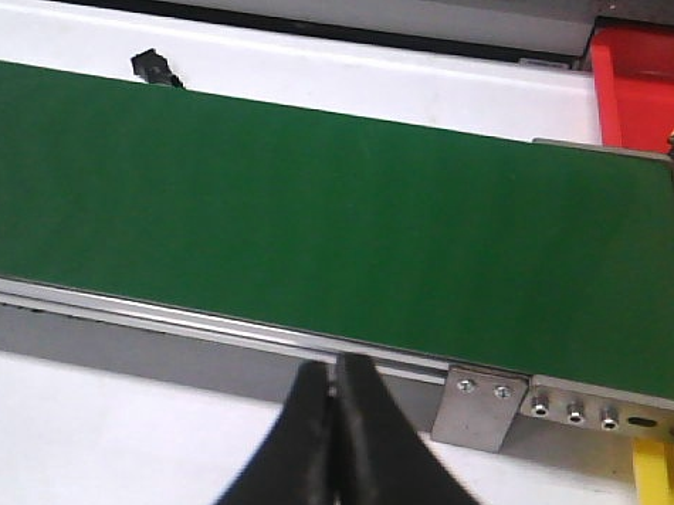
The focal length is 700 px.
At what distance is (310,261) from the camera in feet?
1.084

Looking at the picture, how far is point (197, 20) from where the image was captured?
580mm

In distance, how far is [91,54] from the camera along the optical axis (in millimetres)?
541

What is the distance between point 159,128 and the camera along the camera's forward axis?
38.5cm

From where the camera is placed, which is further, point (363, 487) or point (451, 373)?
point (451, 373)

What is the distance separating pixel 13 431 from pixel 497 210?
263 mm

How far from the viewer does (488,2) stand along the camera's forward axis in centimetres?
50.9

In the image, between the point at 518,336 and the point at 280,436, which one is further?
the point at 518,336

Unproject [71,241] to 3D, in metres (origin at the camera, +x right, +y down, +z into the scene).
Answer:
(-0.126, -0.005, 0.332)

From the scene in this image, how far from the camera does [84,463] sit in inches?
13.26

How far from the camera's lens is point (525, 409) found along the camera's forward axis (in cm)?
30.6

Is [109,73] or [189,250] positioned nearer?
[189,250]

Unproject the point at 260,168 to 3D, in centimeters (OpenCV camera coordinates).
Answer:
(-4.1, -4.5, 36.9)

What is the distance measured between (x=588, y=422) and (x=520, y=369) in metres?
0.036

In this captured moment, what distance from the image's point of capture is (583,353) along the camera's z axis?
0.305m

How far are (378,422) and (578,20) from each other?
1.631 feet

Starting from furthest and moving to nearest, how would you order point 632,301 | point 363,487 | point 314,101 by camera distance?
point 314,101 > point 632,301 > point 363,487

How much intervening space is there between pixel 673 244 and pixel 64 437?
0.312 meters

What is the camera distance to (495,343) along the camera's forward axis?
306mm

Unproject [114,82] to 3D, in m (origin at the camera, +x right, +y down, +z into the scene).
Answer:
(-0.131, -0.100, 0.409)

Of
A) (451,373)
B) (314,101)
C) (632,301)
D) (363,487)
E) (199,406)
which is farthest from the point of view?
(314,101)

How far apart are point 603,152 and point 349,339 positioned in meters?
0.188

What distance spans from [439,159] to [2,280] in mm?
225
